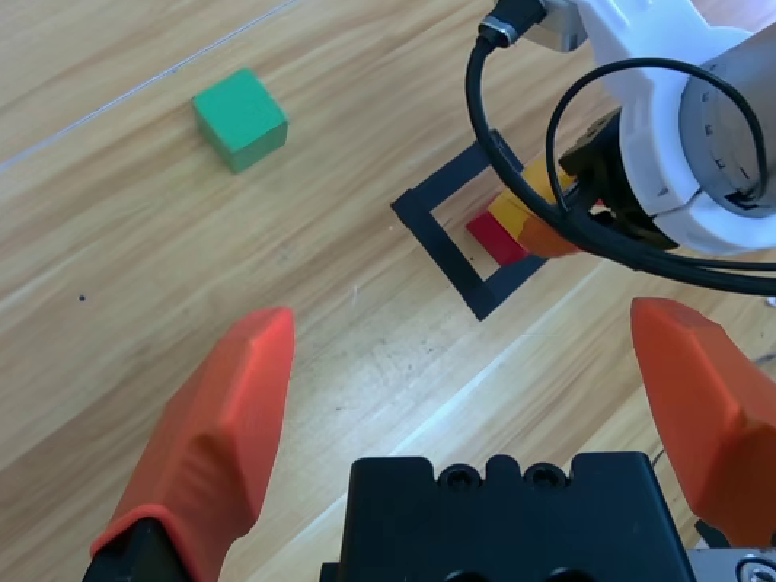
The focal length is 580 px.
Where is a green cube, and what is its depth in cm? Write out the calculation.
Pixel: (242, 117)
Opposite edges: (218, 84), (264, 155)
Apparent size = sqrt((264 - 218)**2 + (155 - 84)**2) = 85 px
Actual size ~ 4.8 cm
Depth = focal length * actual size / apparent size = 580 * 4.8 / 85 = 32.8 cm
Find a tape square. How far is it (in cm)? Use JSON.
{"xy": [433, 226], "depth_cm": 40.4}
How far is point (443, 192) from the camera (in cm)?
40.9
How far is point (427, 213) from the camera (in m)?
0.404
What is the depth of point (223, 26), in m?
0.380
